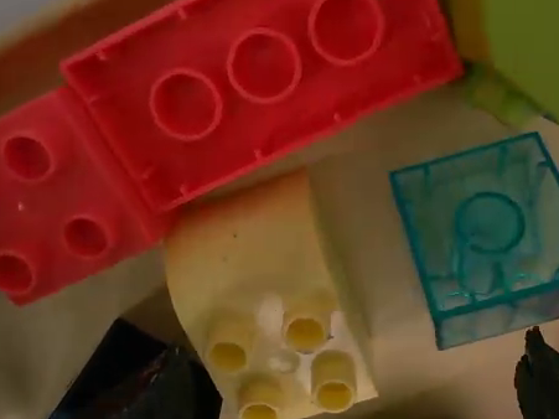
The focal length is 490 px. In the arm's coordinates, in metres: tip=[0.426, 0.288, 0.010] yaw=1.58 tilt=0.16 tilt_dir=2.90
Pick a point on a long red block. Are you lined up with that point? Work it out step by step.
Long red block: at (264, 62)
Spot straight below the gripper: (347, 345)
Offset right in the picture ≈ -0.014 m
Offset up in the picture ≈ 0.058 m
Picture right, in the arm's axes = (cos(yaw), sin(yaw)) = (cos(1.58), sin(1.58)) = (-0.009, 1.000)
Picture up, in the arm's axes = (-sin(yaw), cos(yaw)) = (-1.000, -0.009)
Move = offset right × picture right + offset up × picture up = -0.014 × (-0.009, 1.000) + 0.058 × (-1.000, -0.009) = (-0.058, -0.015) m
Goal = tip + move = (0.426, 0.288) + (-0.058, -0.015) = (0.368, 0.273) m
Distance to move = √((-0.058)² + (-0.015)²) = 0.060 m
Lined up (within 0.02 m)? 0.060 ≥ 0.02, so no
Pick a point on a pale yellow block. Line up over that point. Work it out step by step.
Pale yellow block: at (268, 291)
Spot straight below the gripper: (347, 345)
Offset right in the picture ≈ -0.016 m
Offset up in the picture ≈ 0.013 m
Picture right, in the arm's axes = (cos(yaw), sin(yaw)) = (cos(1.58), sin(1.58)) = (-0.009, 1.000)
Picture up, in the arm's axes = (-sin(yaw), cos(yaw)) = (-1.000, -0.009)
Move = offset right × picture right + offset up × picture up = -0.016 × (-0.009, 1.000) + 0.013 × (-1.000, -0.009) = (-0.013, -0.016) m
Goal = tip + move = (0.426, 0.288) + (-0.013, -0.016) = (0.413, 0.272) m
Distance to move = √((-0.013)² + (-0.016)²) = 0.021 m
Lined up before moving (within 0.02 m)? 0.021 ≥ 0.02, so no
